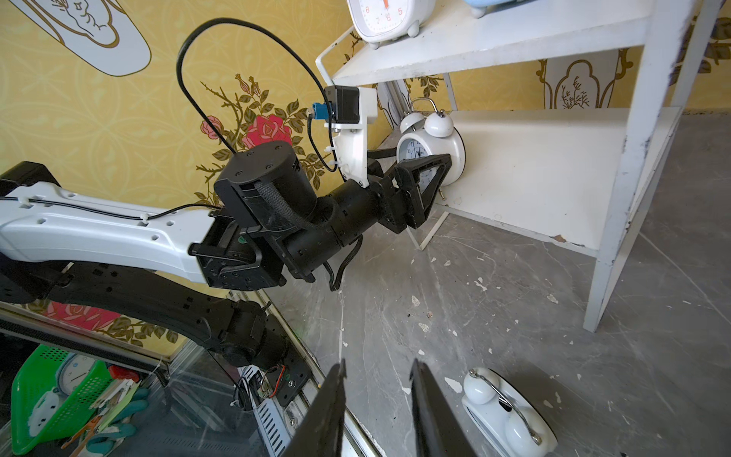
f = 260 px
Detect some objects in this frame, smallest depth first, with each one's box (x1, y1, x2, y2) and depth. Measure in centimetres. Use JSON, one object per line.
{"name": "white metal shelf", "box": [333, 0, 654, 86], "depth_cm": 21.3}
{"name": "white metal shelf", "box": [436, 107, 681, 256], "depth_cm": 30.5}

